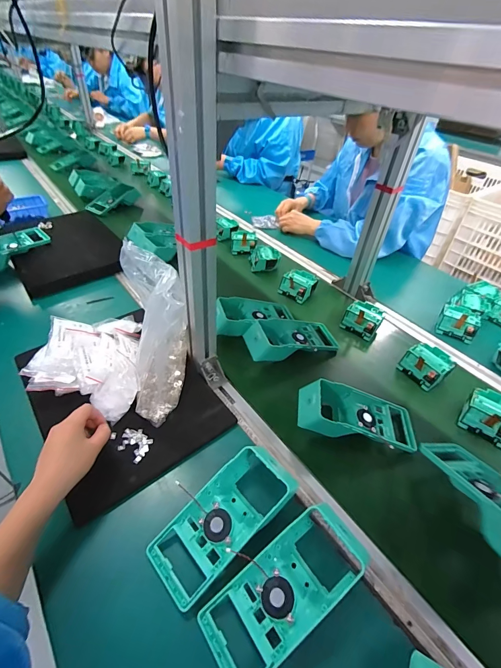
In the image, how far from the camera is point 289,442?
0.53 meters

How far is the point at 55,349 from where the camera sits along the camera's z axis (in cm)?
51.7

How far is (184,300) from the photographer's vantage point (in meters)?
0.48

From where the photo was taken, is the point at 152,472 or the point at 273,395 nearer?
the point at 152,472

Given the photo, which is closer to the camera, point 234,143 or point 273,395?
point 273,395

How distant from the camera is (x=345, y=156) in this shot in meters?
1.04

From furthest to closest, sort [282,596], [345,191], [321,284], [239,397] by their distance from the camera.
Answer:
[345,191], [321,284], [239,397], [282,596]

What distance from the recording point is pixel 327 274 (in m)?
0.89

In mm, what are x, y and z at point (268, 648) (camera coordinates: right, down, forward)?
(18, 310, 316)

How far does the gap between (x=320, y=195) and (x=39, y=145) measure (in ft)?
4.75

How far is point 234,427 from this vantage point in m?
0.51

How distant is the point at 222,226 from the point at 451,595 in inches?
36.84

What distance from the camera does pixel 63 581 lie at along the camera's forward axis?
1.201ft

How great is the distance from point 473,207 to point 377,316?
936mm

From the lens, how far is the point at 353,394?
0.55m

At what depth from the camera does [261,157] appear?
1.34 m

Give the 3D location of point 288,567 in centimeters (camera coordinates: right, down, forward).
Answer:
(4.4, 27.1, 37.2)

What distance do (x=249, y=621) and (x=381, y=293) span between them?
93.2cm

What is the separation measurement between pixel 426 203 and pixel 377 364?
485 mm

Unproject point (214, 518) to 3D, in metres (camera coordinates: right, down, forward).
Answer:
(-0.044, 0.227, 0.395)

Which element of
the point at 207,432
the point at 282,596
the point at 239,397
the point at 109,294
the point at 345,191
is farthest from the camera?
the point at 345,191

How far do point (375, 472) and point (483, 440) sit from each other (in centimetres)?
20.4

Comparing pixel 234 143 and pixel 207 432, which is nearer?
pixel 207 432
